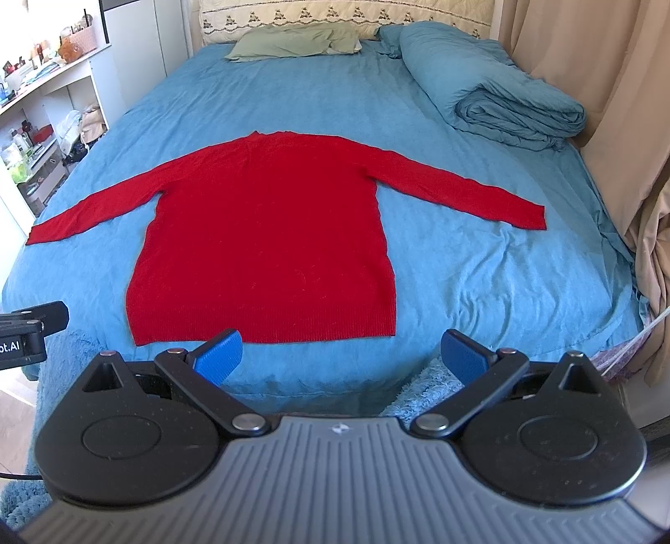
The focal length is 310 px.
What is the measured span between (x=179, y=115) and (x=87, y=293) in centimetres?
75.8

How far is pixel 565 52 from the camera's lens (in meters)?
0.757

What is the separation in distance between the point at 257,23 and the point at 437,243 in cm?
170.4

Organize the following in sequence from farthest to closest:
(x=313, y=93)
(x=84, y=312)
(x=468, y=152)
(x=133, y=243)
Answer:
(x=313, y=93) → (x=468, y=152) → (x=133, y=243) → (x=84, y=312)

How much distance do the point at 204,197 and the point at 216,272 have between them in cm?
22.5

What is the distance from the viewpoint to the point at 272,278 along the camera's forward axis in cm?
48.5

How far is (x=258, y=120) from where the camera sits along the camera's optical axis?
2.840 ft

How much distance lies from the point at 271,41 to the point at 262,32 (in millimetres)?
217

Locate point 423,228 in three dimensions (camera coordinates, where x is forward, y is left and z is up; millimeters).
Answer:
(600, -164, 81)

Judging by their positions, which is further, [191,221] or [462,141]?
[462,141]

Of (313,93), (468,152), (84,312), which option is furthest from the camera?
(313,93)

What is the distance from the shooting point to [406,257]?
54.8cm

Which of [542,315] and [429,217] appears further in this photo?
[429,217]

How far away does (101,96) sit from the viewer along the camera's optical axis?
0.927 m

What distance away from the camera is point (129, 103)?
46.69 inches

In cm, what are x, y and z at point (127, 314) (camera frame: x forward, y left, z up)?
(42.3, 35.1, -7.4)

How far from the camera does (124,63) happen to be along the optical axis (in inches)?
42.04

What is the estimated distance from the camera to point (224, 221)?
22.18 inches

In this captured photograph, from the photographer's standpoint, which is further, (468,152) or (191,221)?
(468,152)

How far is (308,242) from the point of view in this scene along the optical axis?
1.736 ft

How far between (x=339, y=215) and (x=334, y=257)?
11.4 cm

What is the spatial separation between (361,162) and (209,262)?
425mm

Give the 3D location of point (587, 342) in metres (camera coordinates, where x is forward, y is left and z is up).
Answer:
(0.464, -0.491, -0.147)
